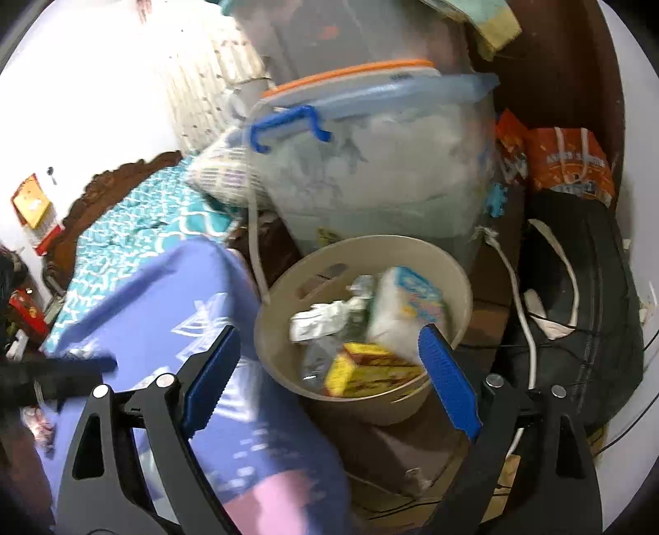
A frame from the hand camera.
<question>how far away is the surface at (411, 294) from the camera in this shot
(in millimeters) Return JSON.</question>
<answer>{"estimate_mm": 230}</answer>
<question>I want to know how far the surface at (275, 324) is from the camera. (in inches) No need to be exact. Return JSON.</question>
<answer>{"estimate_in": 11}</answer>
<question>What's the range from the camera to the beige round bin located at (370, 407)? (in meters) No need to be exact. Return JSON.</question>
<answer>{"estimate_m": 0.19}</answer>
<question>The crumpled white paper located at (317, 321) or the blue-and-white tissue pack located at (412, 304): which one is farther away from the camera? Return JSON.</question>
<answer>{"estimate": "crumpled white paper"}</answer>
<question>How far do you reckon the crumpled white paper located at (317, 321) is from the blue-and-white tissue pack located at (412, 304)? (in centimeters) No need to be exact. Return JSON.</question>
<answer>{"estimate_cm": 12}</answer>
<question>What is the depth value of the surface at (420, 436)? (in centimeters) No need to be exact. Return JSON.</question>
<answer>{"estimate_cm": 28}</answer>
